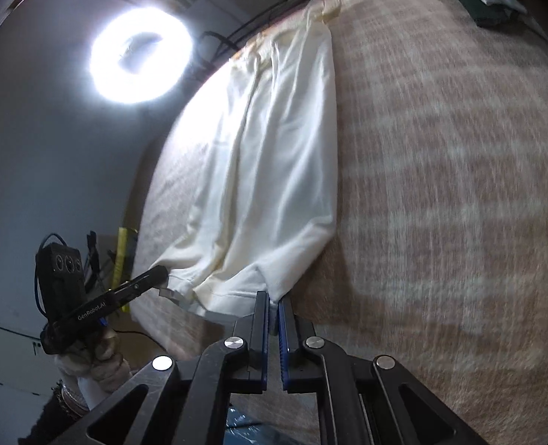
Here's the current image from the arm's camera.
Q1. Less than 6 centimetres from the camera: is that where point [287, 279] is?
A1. No.

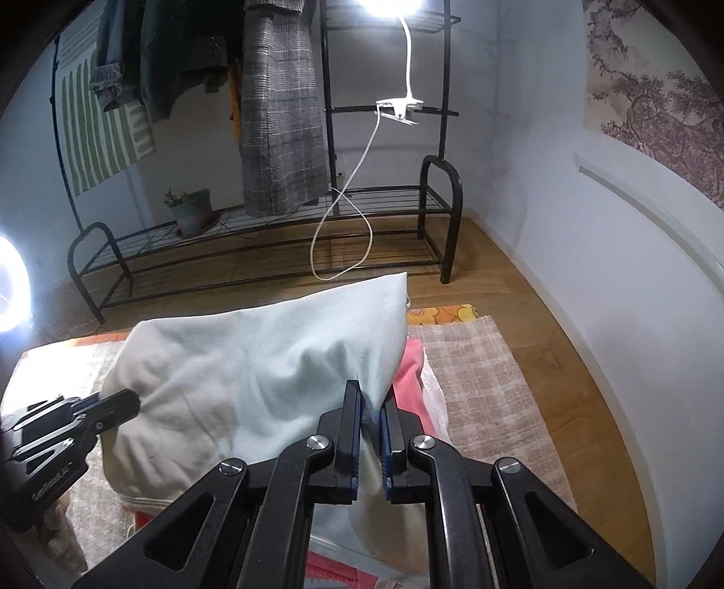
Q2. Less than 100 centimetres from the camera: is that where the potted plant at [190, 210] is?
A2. Yes.

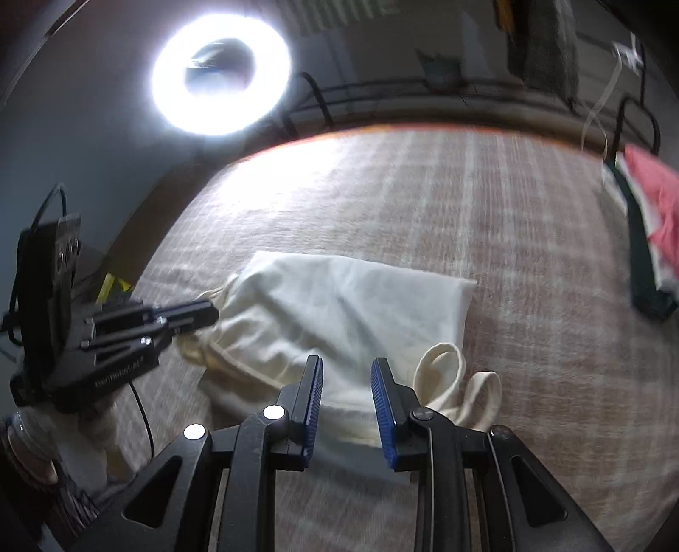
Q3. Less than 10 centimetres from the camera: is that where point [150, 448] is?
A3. No.

